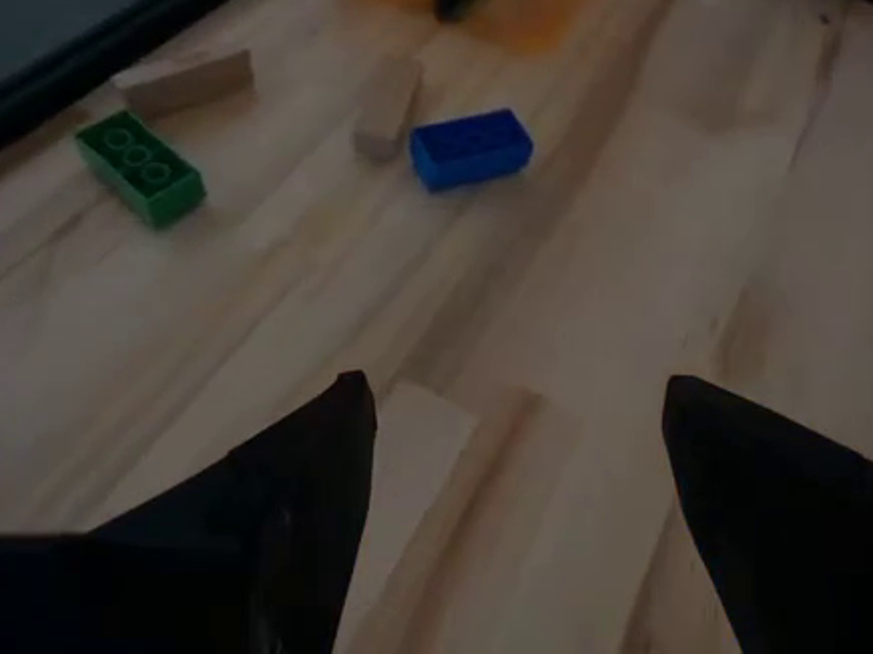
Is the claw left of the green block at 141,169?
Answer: Nope
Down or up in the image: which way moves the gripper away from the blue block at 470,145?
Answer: Down
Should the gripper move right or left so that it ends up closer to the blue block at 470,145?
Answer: Left
